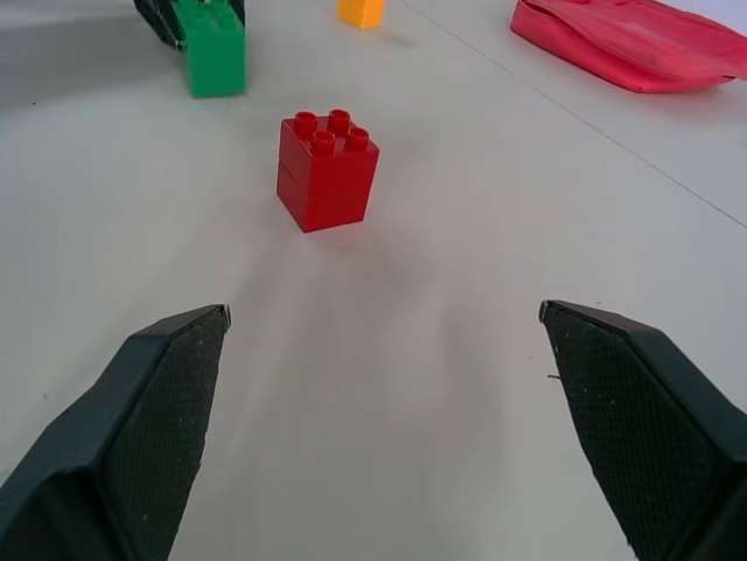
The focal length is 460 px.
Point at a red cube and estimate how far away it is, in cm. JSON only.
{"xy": [328, 168], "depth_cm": 18.2}
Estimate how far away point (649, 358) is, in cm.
7.0
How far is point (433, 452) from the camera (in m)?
0.138
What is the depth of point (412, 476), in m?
0.132
